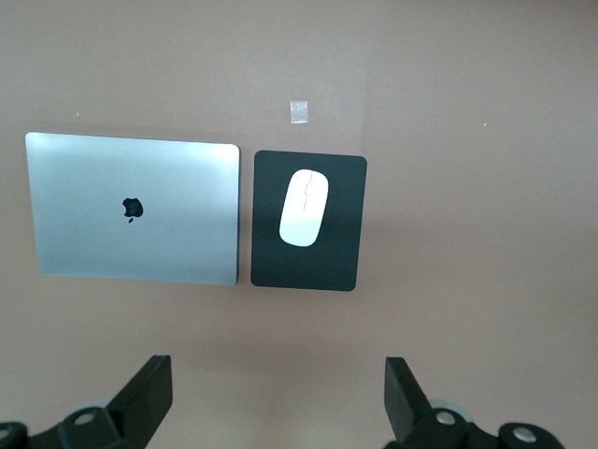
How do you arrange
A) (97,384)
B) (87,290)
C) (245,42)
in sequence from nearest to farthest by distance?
1. (245,42)
2. (87,290)
3. (97,384)

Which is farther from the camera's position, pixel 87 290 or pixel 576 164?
pixel 87 290

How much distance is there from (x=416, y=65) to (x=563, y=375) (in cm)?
55.8

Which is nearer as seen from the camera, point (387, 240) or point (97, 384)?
point (387, 240)

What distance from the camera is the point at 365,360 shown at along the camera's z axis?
597 millimetres

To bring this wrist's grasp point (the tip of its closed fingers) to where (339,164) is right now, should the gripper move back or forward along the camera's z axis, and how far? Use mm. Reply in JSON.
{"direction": "forward", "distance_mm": 361}

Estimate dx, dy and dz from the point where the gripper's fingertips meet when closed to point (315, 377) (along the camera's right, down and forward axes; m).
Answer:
(0.033, 0.187, 0.440)

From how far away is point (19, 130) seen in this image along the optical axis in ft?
1.695

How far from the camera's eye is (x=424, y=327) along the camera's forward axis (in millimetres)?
583

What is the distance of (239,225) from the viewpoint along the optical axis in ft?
1.790

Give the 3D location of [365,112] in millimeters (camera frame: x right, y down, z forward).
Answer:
(90, -163, 510)

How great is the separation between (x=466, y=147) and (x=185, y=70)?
41.2 centimetres

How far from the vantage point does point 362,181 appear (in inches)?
20.91

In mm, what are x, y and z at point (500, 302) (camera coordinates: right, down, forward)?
(316, 118, 573)

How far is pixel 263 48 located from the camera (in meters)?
0.492

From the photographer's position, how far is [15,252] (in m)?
0.557

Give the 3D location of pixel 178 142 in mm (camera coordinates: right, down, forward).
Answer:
(-174, -122, 512)

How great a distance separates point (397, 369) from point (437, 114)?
460mm

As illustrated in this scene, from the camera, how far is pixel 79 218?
537 mm

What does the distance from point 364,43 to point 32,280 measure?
2.018 ft

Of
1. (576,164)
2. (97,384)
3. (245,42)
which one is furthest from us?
(97,384)

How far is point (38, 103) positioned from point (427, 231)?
59.3 cm

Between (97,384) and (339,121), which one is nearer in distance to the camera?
(339,121)

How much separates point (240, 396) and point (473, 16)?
2.207ft

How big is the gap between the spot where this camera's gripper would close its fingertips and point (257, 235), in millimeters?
393

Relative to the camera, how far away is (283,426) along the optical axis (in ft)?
2.054

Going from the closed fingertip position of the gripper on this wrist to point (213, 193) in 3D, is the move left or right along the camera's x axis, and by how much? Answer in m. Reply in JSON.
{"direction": "left", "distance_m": 0.118}
